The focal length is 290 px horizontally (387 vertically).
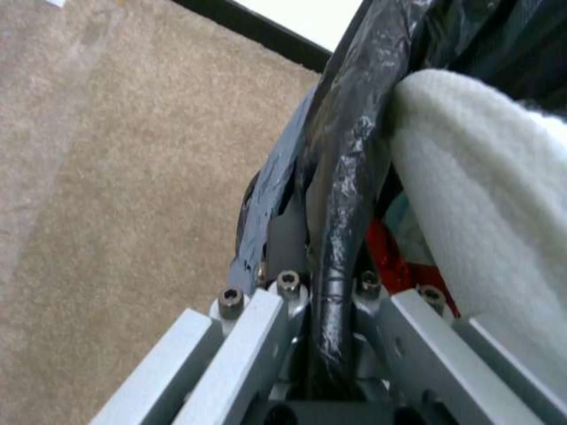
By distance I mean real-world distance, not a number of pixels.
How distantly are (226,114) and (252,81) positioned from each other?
0.324 feet

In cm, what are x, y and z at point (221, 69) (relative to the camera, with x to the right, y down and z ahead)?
(-12.9, -22.4, 60.3)

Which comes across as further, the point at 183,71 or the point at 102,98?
the point at 183,71

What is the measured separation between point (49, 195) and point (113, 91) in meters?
0.171

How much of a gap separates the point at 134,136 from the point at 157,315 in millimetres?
231

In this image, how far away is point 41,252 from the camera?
382 mm

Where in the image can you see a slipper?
[484, 195]

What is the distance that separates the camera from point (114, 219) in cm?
43.0

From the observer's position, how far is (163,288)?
42.5 centimetres

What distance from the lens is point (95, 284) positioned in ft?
1.291

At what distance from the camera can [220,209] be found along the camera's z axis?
0.500 metres

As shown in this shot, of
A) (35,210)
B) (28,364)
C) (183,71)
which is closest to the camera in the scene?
(28,364)

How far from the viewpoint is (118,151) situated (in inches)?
18.33

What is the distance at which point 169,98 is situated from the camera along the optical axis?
1.755 ft

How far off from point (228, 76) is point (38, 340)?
45.8cm

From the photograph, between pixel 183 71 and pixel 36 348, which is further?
pixel 183 71

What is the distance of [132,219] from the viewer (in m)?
0.439

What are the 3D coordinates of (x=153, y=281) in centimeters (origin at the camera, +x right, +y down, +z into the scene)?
(-19.0, 7.6, 42.2)
